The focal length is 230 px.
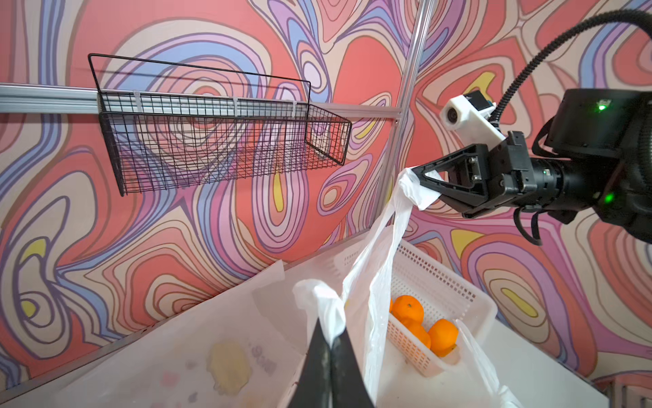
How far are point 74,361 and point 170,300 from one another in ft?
0.574

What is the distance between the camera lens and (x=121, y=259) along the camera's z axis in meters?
0.451

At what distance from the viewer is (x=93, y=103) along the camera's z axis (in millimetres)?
317

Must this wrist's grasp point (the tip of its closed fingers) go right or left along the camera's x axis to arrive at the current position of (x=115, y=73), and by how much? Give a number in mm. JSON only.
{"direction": "left", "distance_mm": 328}

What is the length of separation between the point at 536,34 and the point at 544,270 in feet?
1.753

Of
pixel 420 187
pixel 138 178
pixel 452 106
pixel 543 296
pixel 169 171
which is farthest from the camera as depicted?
pixel 543 296

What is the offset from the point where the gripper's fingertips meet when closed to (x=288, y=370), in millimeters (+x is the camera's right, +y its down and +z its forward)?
(-79, 277, 374)

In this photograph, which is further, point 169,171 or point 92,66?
point 169,171

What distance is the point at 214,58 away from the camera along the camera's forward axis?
430mm

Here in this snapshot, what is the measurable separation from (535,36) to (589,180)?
1.547 ft

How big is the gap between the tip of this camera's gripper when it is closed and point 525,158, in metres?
0.263

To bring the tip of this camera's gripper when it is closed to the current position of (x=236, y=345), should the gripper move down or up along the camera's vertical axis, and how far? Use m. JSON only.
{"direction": "down", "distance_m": 0.247}

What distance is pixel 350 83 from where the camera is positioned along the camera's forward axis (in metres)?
0.652

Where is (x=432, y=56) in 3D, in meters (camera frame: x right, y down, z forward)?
(0.327, -0.418, 0.707)

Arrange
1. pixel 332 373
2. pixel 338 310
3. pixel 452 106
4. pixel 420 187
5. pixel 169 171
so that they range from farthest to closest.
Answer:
pixel 169 171 > pixel 452 106 > pixel 420 187 > pixel 338 310 > pixel 332 373

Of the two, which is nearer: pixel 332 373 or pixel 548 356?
pixel 332 373

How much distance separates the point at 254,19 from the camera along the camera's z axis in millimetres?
449

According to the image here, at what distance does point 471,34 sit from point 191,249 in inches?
35.09

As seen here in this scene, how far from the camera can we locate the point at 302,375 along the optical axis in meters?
0.065

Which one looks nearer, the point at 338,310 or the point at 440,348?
the point at 338,310

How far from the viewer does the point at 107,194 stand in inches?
15.78

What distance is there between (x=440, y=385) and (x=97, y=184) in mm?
744

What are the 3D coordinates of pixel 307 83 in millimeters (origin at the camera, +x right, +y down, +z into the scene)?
(-49, -276, 573)

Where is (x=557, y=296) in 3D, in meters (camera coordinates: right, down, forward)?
(0.584, 0.229, 0.576)

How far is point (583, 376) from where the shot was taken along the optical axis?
0.572m

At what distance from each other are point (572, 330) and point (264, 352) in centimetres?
75.3

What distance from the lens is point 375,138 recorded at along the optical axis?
807 millimetres
